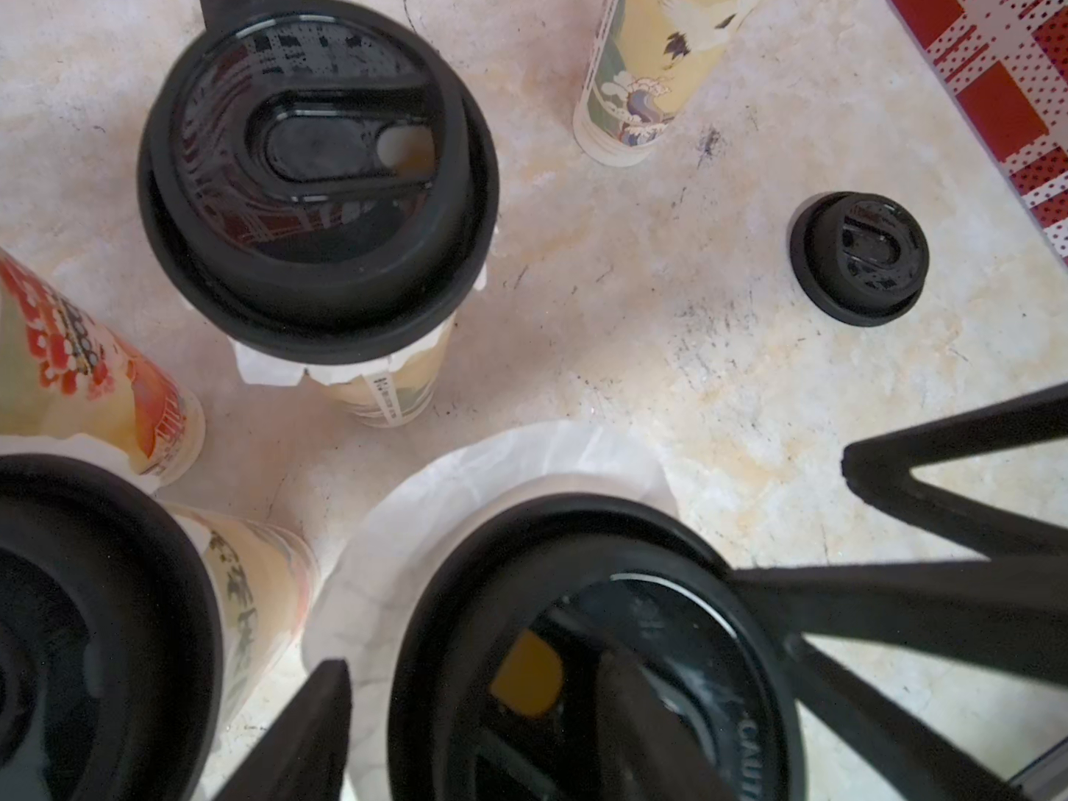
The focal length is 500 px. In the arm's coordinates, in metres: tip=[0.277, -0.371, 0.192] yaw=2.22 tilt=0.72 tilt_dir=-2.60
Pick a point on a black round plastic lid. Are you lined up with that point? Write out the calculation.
Black round plastic lid: pixel (430, 734)
Where the gripper would land if lowered vertically: (470, 684)
Error right in the picture ~ -0.008 m
Error up in the picture ~ -0.005 m
Picture right, in the arm's axes = (cos(yaw), sin(yaw)) = (cos(2.22), sin(2.22)) = (-0.605, 0.797)
Picture up, in the arm's axes = (-sin(yaw), cos(yaw)) = (-0.797, -0.605)
Move = error right * picture right + error up * picture up = -0.008 * (-0.605, 0.797) + (-0.005) * (-0.797, -0.605) = (0.009, -0.003) m
Target = tip + move = (0.277, -0.371) + (0.009, -0.003) = (0.286, -0.374) m
Distance to move = sqrt(0.009**2 + (-0.003)**2) = 0.009 m
Lined up (within 0.02 m)? 0.009 < 0.02, so yes
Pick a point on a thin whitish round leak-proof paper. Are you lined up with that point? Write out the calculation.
Thin whitish round leak-proof paper: pixel (518, 457)
Where the gripper would land if lowered vertically: (470, 684)
Error right in the picture ~ 0.011 m
Error up in the picture ~ 0.041 m
Picture right, in the arm's axes = (cos(yaw), sin(yaw)) = (cos(2.22), sin(2.22)) = (-0.605, 0.797)
Picture up, in the arm's axes = (-sin(yaw), cos(yaw)) = (-0.797, -0.605)
Move = error right * picture right + error up * picture up = 0.011 * (-0.605, 0.797) + 0.041 * (-0.797, -0.605) = (-0.039, -0.016) m
Target = tip + move = (0.277, -0.371) + (-0.039, -0.016) = (0.238, -0.387) m
Distance to move = sqrt((-0.039)**2 + (-0.016)**2) = 0.042 m
Lined up (within 0.02 m)? 0.042 >= 0.02, so no
